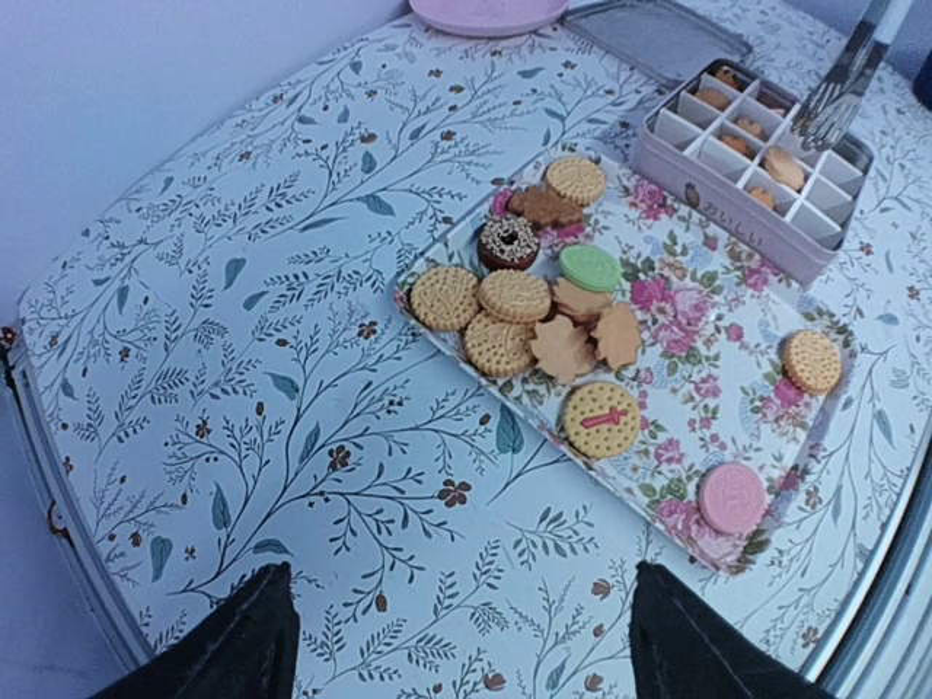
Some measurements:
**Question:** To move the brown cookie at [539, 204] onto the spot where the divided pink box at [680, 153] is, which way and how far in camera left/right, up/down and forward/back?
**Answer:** Right 102 millimeters / up 35 millimeters / back 37 millimeters

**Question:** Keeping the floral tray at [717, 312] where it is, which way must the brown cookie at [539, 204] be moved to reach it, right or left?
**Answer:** Right

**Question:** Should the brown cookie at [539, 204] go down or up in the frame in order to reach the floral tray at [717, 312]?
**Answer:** Down

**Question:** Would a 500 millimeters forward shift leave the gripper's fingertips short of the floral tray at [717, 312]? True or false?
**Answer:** False

